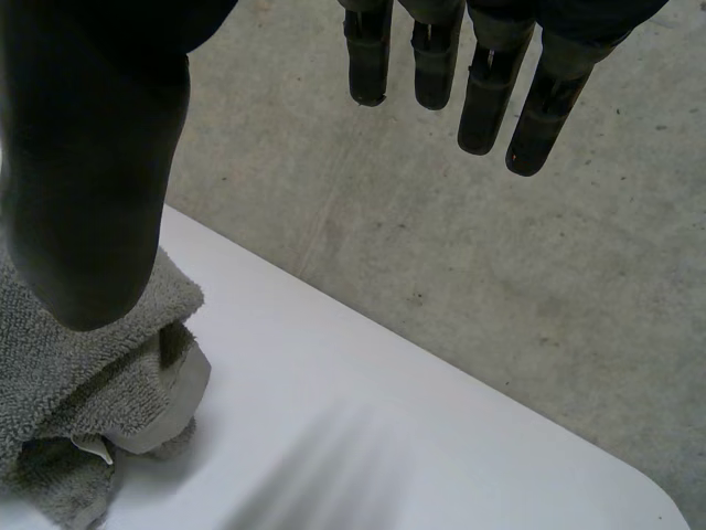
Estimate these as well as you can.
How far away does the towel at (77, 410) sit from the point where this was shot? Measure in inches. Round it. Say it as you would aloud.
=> eleven inches
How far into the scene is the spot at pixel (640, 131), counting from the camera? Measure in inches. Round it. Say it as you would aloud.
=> twenty-three inches
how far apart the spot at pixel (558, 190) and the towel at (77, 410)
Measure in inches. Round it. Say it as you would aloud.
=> twenty-five inches
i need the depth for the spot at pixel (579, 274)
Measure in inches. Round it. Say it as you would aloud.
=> twenty-five inches
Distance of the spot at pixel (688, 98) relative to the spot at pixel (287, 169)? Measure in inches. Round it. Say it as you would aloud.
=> twenty-four inches
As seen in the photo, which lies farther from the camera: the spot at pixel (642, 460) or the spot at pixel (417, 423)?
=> the spot at pixel (642, 460)
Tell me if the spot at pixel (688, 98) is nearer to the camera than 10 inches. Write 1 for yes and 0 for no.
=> 0
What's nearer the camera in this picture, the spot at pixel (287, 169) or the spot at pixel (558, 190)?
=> the spot at pixel (558, 190)
